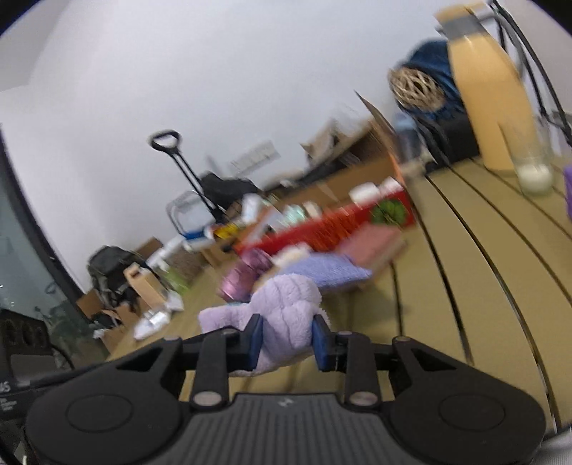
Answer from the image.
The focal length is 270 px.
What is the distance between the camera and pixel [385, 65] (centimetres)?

81 centimetres

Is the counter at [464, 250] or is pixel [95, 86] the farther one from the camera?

pixel [95, 86]

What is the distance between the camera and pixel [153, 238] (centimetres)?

157 centimetres

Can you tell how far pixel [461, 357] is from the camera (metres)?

0.17 metres

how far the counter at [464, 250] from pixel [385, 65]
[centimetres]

95 centimetres

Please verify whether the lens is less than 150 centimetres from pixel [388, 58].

yes

